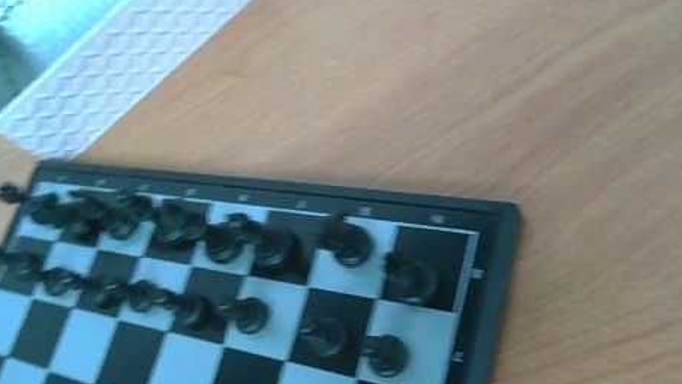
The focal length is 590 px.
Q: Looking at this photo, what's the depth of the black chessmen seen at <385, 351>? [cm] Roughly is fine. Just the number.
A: 21
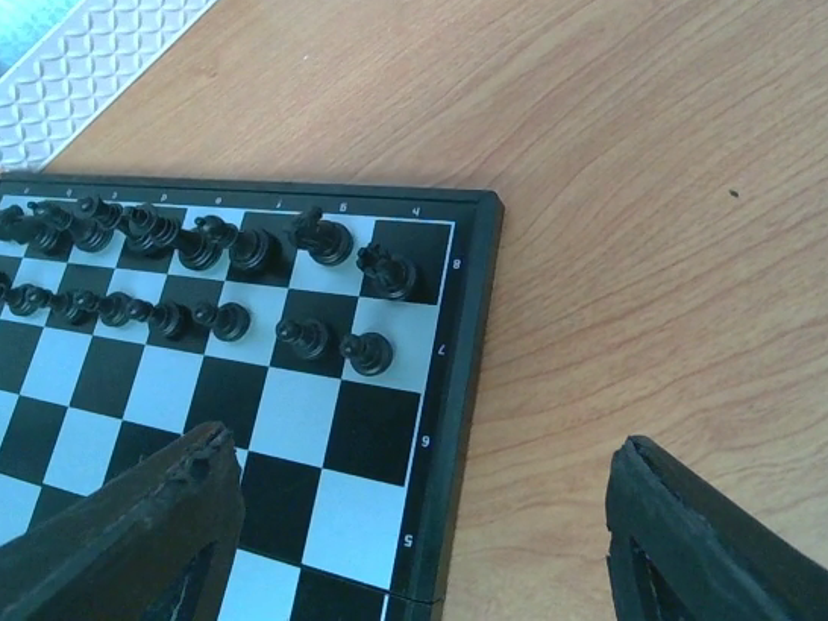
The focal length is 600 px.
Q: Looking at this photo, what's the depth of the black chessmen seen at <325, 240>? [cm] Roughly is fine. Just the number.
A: 22
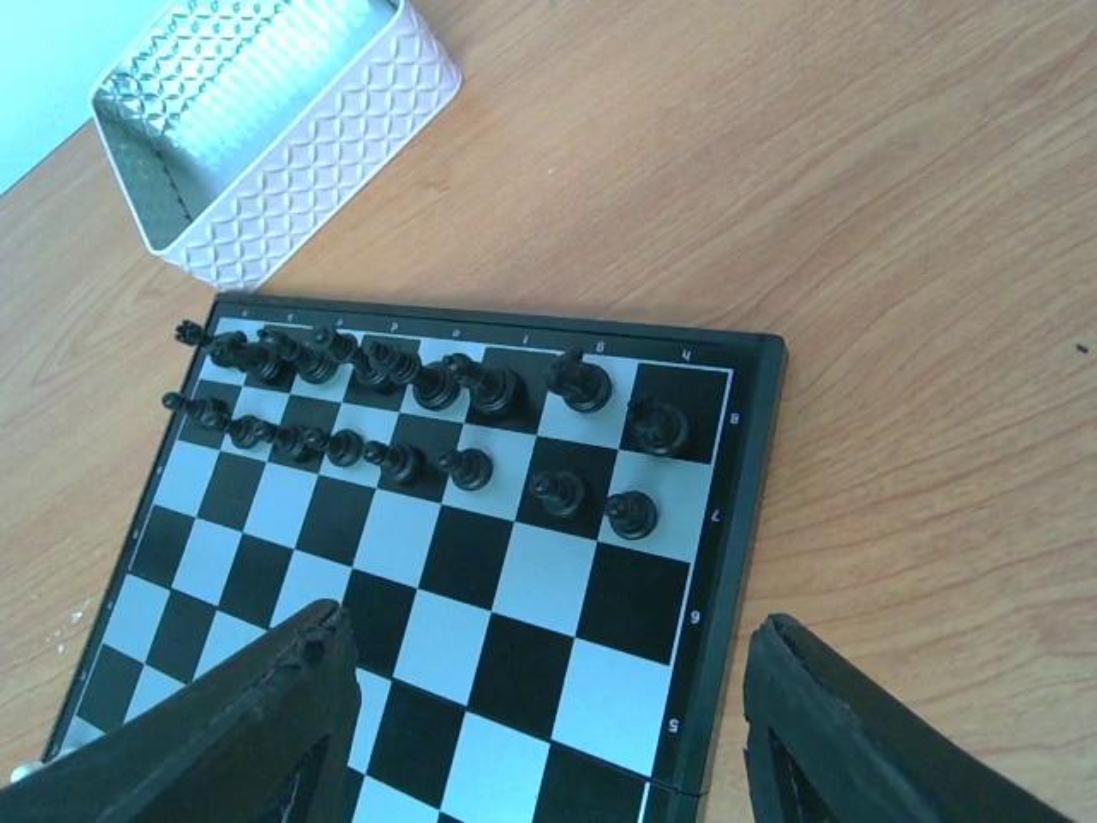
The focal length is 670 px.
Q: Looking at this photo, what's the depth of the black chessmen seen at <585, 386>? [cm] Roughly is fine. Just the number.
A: 23
